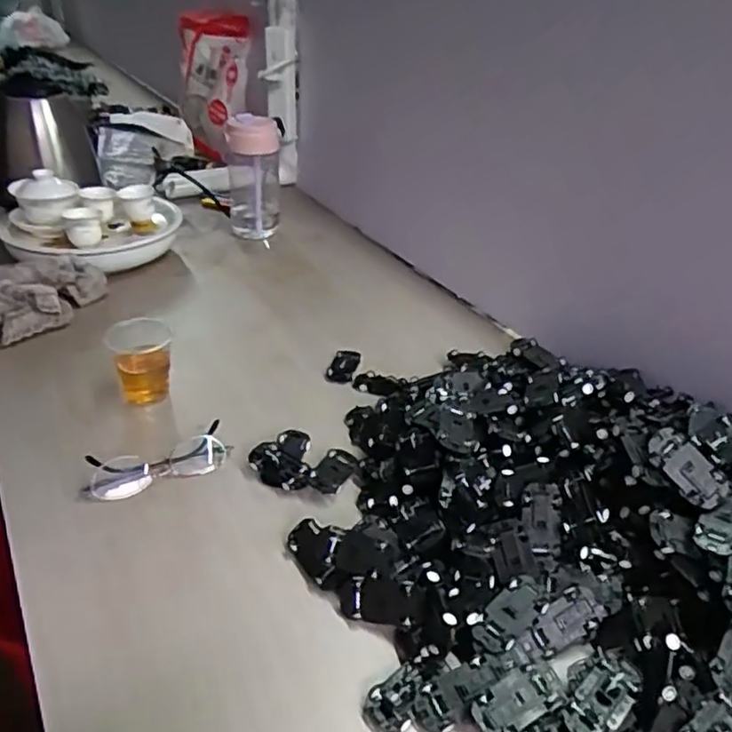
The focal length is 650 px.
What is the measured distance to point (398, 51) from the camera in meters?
1.053

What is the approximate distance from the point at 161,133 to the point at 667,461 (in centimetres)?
110.0

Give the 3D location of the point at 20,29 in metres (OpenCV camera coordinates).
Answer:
(-1.089, -1.061, 2.045)

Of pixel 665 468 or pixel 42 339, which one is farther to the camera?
pixel 42 339

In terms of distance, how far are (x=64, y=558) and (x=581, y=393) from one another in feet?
1.508

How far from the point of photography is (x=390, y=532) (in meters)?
0.510

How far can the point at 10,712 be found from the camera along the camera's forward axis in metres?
1.107

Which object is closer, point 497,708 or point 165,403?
point 497,708

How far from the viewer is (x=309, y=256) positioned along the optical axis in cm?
100.8

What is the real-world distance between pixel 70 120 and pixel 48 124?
53 millimetres

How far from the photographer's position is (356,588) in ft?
1.573

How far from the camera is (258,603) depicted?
0.488 metres

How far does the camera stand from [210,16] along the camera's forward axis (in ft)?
3.845

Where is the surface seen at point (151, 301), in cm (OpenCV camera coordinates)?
(-29.0, -8.7, 87.6)

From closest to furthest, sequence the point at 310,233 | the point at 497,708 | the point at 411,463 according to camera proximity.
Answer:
the point at 497,708, the point at 411,463, the point at 310,233

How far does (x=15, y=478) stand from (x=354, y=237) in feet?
2.201

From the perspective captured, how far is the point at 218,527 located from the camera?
0.548 meters

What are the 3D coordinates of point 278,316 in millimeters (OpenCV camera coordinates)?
(-116, -65, 856)

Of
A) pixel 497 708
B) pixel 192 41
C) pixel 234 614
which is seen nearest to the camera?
pixel 497 708

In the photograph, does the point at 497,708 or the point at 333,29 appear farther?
the point at 333,29

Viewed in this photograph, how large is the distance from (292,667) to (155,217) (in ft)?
2.251

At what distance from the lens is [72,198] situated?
871mm

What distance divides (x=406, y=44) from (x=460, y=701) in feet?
3.043
